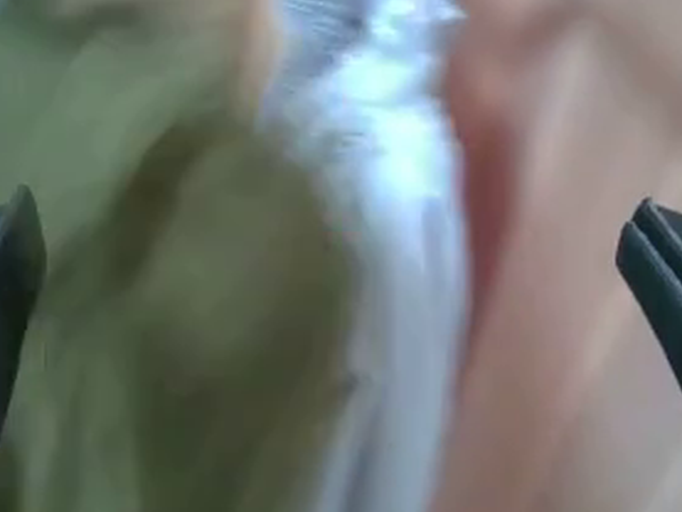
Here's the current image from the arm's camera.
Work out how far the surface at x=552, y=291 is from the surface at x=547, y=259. About 3.3 cm.
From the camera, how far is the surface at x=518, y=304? About 73.6 cm.
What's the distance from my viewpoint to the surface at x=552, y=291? About 71.6 cm.
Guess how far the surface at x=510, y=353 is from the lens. About 76.6 cm.
